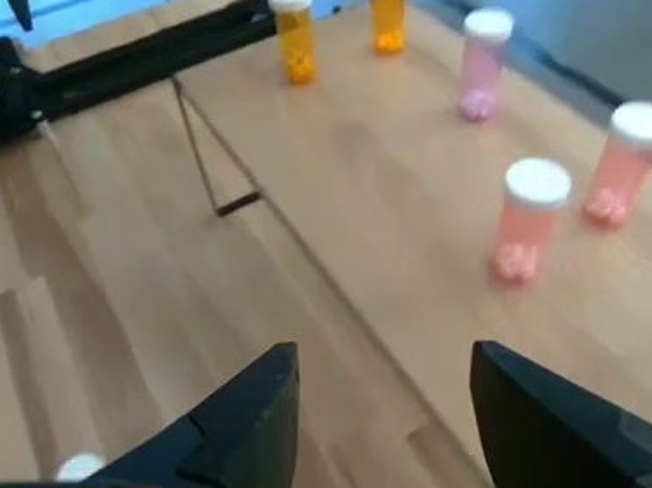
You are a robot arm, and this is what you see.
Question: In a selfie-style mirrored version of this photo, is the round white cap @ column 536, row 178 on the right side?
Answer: No

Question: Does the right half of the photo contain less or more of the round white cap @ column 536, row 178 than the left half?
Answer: More

